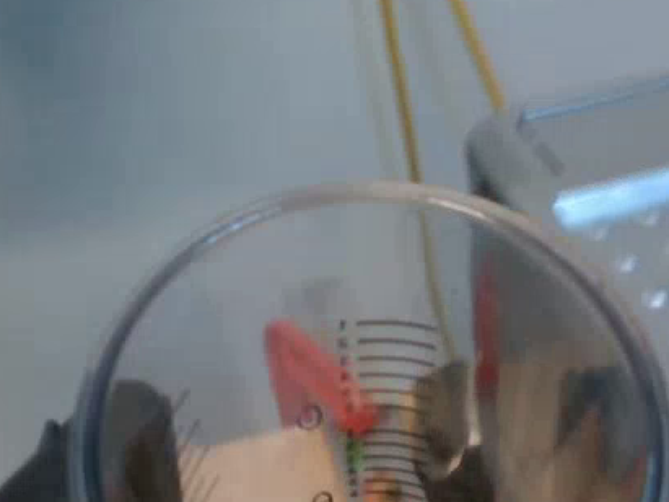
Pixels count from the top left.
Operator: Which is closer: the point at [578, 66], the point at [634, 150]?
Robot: point at [634, 150]
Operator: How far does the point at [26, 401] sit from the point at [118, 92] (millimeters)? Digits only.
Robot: 471
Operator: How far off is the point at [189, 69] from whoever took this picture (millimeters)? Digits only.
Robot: 1069
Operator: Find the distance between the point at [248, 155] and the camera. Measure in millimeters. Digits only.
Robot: 1144
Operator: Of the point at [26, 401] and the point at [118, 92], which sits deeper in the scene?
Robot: point at [26, 401]
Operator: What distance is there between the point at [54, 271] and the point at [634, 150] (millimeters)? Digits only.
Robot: 968
